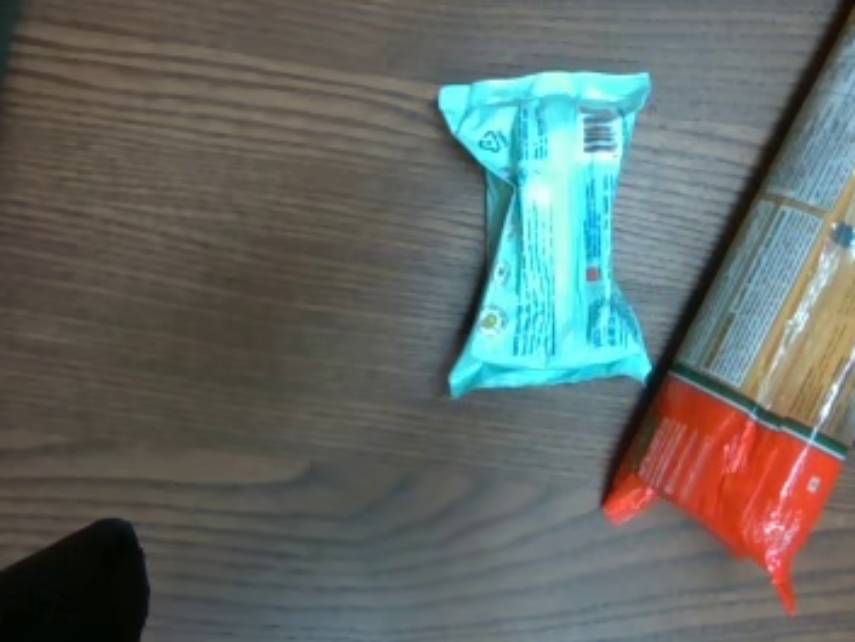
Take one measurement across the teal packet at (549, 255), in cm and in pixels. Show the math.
Physical size ≈ 12.4 cm
Edge pixels: (542, 73), (555, 383)
Size in the image = √((555 - 542)² + (383 - 73)²) = 310 px
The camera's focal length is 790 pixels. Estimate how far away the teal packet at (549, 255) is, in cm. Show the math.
Distance = focal length · physical size / size in the image = 790 · 12.4 / 310 = 31.6 cm
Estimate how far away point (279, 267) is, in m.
0.323
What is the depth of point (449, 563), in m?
0.333
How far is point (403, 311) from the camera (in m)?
0.329
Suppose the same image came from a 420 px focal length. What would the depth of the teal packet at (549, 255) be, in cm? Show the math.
Distance = focal length · physical size / size in the image = 420 · 12.4 / 310 = 16.8 cm
